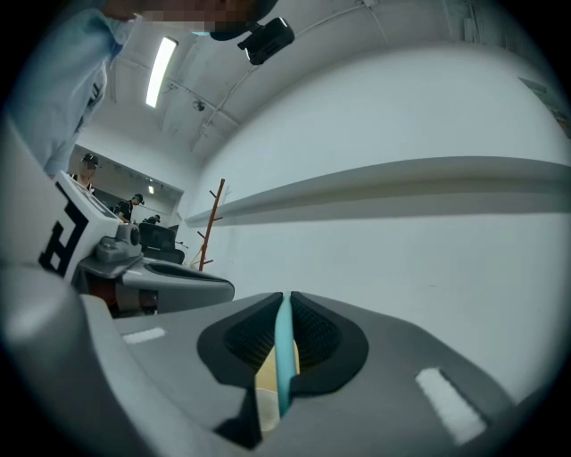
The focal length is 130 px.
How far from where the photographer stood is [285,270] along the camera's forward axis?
718mm

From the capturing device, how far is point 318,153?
0.592m

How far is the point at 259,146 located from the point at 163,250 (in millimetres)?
1110

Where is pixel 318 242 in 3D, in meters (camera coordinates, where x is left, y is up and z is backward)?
(-0.155, -0.077, -0.638)

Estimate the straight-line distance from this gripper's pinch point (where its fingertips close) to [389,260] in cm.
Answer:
51.2

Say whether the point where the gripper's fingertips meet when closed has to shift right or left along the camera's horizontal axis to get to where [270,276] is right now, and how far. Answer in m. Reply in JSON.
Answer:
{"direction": "left", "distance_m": 0.089}

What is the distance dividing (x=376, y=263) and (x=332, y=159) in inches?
18.41

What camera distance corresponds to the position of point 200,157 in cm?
294.7

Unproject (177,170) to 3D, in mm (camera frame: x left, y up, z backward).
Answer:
(2621, 1336, -2582)

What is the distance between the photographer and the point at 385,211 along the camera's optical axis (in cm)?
47.7

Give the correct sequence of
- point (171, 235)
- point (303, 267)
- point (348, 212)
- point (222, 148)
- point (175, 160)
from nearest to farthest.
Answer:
1. point (348, 212)
2. point (303, 267)
3. point (171, 235)
4. point (222, 148)
5. point (175, 160)

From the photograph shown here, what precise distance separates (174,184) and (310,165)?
3.408 metres

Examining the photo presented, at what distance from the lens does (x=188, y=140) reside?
260.0 centimetres

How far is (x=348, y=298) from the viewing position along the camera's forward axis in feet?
1.578

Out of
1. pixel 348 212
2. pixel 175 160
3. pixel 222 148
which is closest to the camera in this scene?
pixel 348 212

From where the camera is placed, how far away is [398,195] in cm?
45.6

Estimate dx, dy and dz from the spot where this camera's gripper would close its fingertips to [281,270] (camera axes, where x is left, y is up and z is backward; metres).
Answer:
(0.024, -0.196, -0.623)

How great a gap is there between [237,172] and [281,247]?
0.838 m

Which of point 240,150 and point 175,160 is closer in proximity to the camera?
point 240,150

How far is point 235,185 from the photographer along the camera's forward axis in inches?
43.14

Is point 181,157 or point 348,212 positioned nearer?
point 348,212

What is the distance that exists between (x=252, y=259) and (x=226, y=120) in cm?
247.1

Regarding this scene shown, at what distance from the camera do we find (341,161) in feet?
1.647

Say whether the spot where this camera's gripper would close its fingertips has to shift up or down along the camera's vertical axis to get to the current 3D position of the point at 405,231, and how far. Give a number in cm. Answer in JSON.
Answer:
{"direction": "up", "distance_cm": 3.3}

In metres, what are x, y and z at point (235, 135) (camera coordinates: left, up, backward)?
(0.818, 1.439, -1.810)

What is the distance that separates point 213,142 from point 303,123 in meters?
2.676

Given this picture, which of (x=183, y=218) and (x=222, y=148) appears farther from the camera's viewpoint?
(x=183, y=218)
